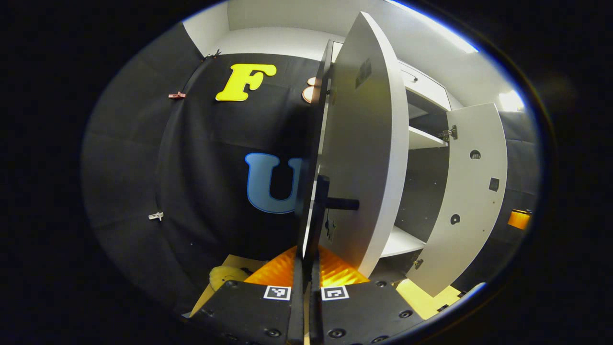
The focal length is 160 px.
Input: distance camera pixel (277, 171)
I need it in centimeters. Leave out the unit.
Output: 29.6
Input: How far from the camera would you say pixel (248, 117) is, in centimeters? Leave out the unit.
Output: 27.3
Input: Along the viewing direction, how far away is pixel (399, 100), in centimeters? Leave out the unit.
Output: 7.6
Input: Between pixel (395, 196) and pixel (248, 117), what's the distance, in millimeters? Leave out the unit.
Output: 296
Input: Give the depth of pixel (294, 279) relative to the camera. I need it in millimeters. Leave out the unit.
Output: 75
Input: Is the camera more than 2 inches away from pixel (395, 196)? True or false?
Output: True.
